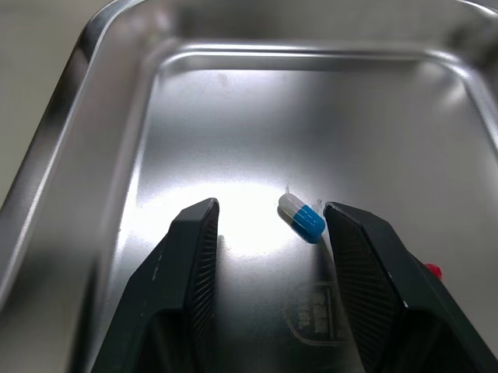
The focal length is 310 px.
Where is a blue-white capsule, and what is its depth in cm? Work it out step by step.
Position in the image: (306, 221)
Opposite edges: (280, 198), (320, 234)
Size in the image = √((320 - 280)² + (234 - 198)²) = 54 px
Physical size ≈ 1.9 cm
Depth = focal length · physical size / size in the image = 310 · 1.9 / 54 = 10.9 cm
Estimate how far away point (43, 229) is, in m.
0.09
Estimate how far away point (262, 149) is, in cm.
12.7
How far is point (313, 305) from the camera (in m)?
0.10
